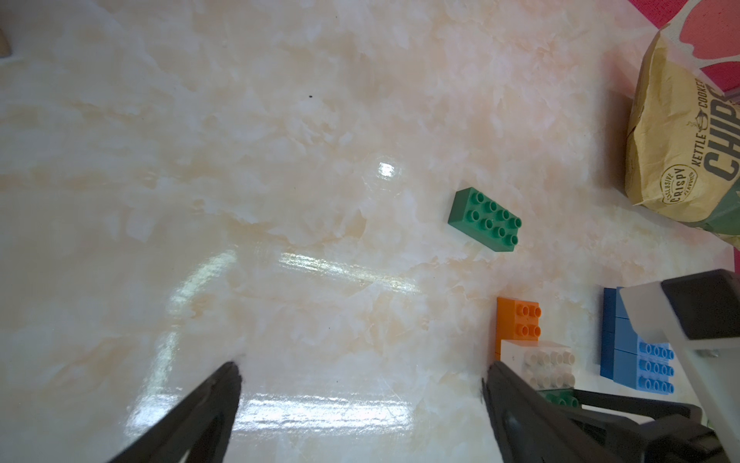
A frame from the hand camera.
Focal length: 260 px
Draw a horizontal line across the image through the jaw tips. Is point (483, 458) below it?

yes

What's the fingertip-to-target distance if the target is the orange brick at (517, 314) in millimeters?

196

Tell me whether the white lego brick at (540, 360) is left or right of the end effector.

right

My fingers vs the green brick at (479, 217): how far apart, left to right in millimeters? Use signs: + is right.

98

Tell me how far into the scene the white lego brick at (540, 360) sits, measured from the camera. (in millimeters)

211

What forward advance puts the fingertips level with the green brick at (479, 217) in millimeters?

140

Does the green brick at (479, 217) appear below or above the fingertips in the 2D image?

above

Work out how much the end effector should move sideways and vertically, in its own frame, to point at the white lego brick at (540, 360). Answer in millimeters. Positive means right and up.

143, -99

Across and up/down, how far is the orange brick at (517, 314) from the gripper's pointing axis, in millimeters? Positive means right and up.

137, -84

